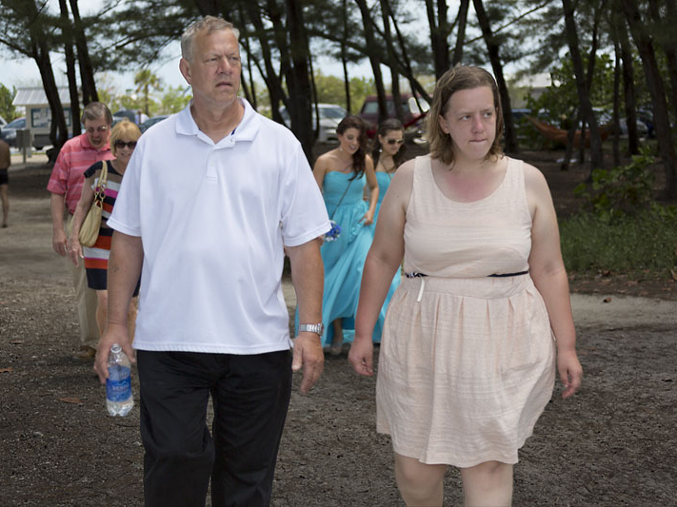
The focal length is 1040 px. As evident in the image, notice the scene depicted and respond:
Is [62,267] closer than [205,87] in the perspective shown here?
No

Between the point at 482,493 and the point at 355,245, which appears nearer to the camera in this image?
the point at 482,493

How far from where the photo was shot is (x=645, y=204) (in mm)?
14583

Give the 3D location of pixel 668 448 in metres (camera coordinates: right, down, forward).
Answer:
(1.62, 0.96, 5.10)

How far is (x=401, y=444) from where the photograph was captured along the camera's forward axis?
340 cm

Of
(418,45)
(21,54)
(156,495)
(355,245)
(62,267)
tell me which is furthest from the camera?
(21,54)

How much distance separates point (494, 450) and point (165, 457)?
104 centimetres

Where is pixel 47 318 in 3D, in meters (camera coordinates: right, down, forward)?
(-2.62, 0.58, 9.30)

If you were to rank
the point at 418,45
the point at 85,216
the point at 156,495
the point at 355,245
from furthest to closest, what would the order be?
1. the point at 418,45
2. the point at 355,245
3. the point at 85,216
4. the point at 156,495

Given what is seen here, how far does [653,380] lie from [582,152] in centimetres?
2191

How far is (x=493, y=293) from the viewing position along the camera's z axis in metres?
3.32

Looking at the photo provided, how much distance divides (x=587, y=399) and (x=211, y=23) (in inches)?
147

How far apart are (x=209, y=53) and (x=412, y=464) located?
1.48 meters

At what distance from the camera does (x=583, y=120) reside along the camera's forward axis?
827 inches

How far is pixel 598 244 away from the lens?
40.4 feet

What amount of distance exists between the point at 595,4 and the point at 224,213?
1496cm

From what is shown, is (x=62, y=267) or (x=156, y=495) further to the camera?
(x=62, y=267)

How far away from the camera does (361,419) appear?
5751 millimetres

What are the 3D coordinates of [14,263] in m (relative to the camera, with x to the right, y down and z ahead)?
(-4.21, 0.12, 13.43)

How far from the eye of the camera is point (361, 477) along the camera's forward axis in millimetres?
4712

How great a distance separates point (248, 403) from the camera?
3.32 m

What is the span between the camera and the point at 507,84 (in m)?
27.7

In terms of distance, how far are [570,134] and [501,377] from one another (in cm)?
2368
